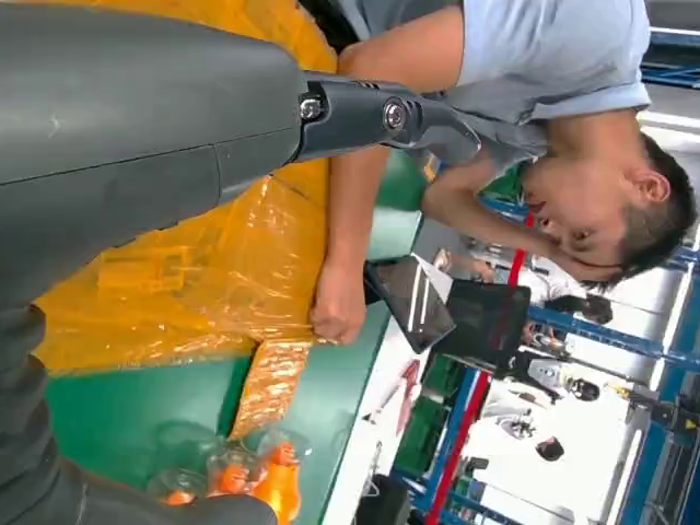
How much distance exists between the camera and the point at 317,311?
0.57m

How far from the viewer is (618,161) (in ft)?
1.88

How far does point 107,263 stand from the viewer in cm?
29.3

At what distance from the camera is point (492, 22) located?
17.75 inches

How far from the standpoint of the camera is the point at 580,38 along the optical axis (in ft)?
1.50

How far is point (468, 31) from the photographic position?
0.45 metres
